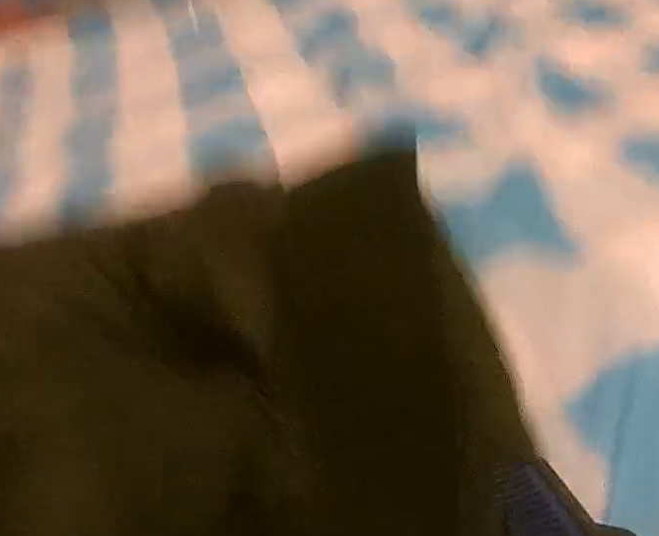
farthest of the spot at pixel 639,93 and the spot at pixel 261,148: the spot at pixel 261,148
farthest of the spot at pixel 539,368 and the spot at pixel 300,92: the spot at pixel 300,92
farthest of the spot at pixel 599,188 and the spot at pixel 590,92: the spot at pixel 590,92
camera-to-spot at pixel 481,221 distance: 26 centimeters
